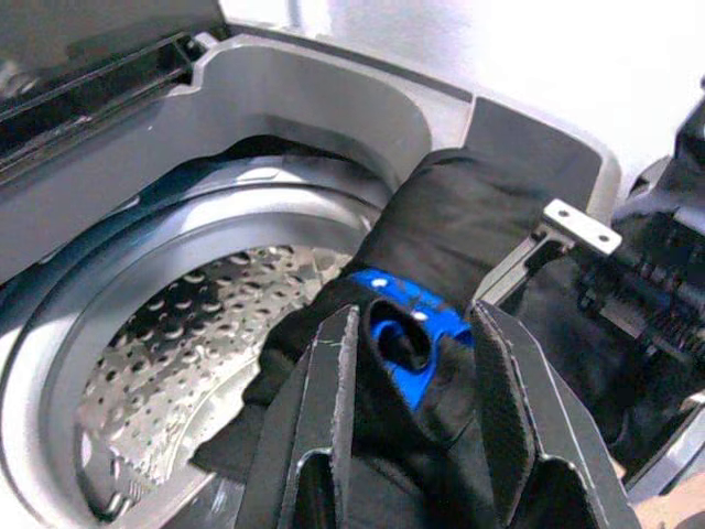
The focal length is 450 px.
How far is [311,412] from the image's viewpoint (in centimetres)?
7.4

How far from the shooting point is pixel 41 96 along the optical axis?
0.333m

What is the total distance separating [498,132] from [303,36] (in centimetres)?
19.8

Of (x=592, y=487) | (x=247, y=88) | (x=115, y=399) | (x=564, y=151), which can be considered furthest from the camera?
(x=115, y=399)

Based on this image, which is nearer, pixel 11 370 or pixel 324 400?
pixel 324 400

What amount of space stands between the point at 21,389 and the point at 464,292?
0.362 m

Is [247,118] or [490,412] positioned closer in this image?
[490,412]

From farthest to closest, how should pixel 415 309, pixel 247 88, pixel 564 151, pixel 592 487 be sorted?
1. pixel 247 88
2. pixel 564 151
3. pixel 415 309
4. pixel 592 487

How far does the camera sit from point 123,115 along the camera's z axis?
1.228 feet

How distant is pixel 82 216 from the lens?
0.373 m

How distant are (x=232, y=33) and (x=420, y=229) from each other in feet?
1.069

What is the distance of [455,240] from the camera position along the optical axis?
0.232m

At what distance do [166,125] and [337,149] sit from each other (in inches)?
6.10

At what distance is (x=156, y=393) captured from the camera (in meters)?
0.580

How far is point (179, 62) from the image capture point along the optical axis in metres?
0.403

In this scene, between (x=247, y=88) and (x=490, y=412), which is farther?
(x=247, y=88)

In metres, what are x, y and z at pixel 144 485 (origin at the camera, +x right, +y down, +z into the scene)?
(-0.242, 0.255, 0.507)

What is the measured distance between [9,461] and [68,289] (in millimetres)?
154

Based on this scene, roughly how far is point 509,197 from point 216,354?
512 millimetres

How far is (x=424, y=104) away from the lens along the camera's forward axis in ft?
1.140

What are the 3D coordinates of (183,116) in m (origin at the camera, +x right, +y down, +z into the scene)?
(-0.159, -0.132, 0.409)

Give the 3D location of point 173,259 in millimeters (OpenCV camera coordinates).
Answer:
(-205, -1, 501)

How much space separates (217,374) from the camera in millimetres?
657
